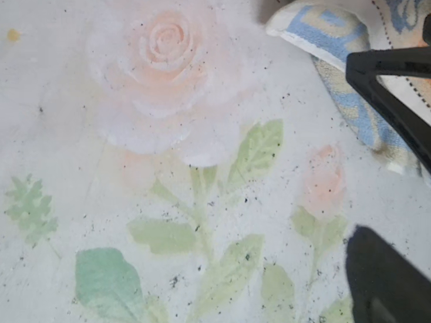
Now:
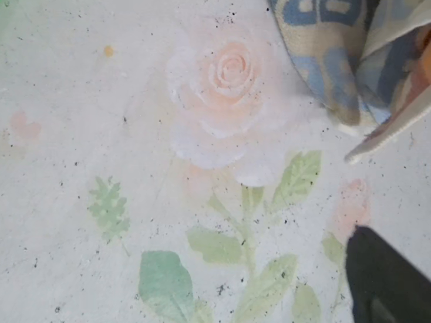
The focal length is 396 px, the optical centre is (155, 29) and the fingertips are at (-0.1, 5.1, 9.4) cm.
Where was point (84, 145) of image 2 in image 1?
out of view
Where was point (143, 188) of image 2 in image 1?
[71, 183]
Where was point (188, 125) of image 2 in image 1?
[119, 108]
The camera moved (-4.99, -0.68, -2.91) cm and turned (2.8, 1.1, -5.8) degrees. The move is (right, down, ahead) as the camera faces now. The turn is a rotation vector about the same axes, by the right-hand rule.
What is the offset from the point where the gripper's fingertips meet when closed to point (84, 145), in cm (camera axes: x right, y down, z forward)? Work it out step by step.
Same point in image 1: out of view, so can't triangulate
Depth by eye ≈ 22.1 cm
Right of the camera ≈ -4.0 cm
Down from the camera ≈ 6.1 cm
Offset = (right, down, depth) − fingertips = (-4.0, 6.1, 22.1) − (-0.1, 5.1, 9.4) = (-3.9, 1.0, 12.7) cm
If I closed now, would that point be between the fingertips? no
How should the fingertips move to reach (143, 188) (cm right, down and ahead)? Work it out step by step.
Same point in image 1: (71, 183)
Lens distortion: small
Without the rotation = (71, 183) rotated by (-2.8, -1.1, 5.8) degrees = (45, 196)
Parallax in x = 45 − 143 = -98 px
Pixels from centre = 45 − 155 = -110 px
Depth = (focal length × move right − pixels from centre × move ahead) / parallax = (396 × (-4.99) − (-110) × (-2.91)) / (-98) = (-1976.04 − 320.1) / (-98) = -2296.14 / (-98) = 23.4 cm
Right of the camera ≈ -0.7 cm
Down from the camera ≈ 8.9 cm
Offset = (right, down, depth) − fingertips = (-0.7, 8.9, 23.4) − (-0.1, 5.1, 9.4) = (-0.6, 3.8, 14.0) cm
If I closed now, would that point be between the fingertips? no
